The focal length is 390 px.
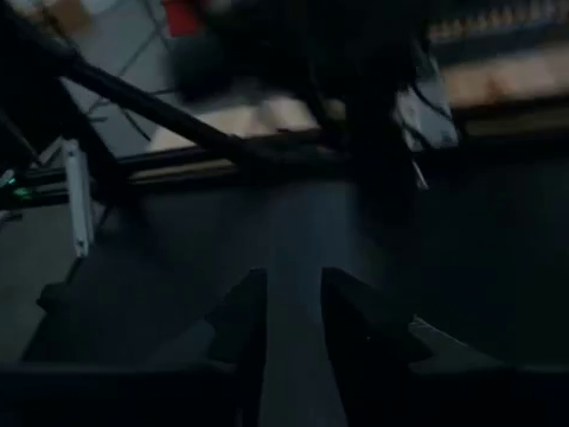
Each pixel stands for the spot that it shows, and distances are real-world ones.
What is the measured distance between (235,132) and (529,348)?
17.51 inches

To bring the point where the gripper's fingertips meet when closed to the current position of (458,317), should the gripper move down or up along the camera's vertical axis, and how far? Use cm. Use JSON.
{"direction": "down", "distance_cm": 6.3}

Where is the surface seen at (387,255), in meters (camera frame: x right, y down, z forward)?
(0.095, 0.039, 0.368)

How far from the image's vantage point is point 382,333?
6.8cm

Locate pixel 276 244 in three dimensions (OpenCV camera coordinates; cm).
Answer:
(-0.9, 3.3, 41.0)

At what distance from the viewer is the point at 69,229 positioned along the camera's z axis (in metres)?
0.524

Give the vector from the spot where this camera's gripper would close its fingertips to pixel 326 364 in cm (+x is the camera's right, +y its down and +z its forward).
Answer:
(3.1, 10.2, 20.1)

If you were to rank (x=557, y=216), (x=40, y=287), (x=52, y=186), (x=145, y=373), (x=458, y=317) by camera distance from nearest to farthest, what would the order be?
(x=145, y=373)
(x=458, y=317)
(x=557, y=216)
(x=40, y=287)
(x=52, y=186)

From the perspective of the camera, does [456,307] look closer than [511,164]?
Yes

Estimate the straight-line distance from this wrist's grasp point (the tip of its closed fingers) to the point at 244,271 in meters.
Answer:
0.293

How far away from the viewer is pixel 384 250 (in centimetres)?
37.2

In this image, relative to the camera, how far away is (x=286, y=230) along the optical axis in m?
0.421

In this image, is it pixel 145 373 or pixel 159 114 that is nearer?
pixel 145 373

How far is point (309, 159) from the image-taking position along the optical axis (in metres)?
0.468

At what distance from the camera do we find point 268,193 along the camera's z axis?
0.469 m

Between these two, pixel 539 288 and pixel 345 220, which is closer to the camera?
pixel 539 288

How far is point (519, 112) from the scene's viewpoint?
443mm

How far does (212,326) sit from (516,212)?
0.371 metres

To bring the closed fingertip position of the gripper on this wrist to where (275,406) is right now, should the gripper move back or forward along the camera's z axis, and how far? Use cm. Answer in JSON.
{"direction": "forward", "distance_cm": 18.7}

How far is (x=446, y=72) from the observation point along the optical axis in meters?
0.543

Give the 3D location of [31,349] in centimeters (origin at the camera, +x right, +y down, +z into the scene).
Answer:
(-27.4, 14.7, 39.1)

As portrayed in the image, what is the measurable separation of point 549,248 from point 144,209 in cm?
44.7

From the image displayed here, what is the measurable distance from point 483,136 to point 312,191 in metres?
0.190

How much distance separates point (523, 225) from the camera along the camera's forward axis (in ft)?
1.161

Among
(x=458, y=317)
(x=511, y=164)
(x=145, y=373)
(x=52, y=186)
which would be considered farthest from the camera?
(x=52, y=186)

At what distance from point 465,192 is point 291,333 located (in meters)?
0.222

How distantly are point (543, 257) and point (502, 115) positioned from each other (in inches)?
7.47
